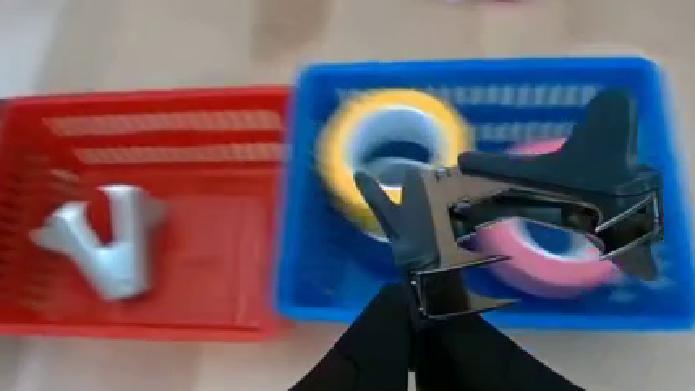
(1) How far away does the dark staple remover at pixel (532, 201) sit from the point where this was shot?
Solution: about 10.2 centimetres
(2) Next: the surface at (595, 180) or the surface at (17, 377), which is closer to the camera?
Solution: the surface at (595, 180)
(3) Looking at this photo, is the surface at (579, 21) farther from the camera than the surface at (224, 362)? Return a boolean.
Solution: true
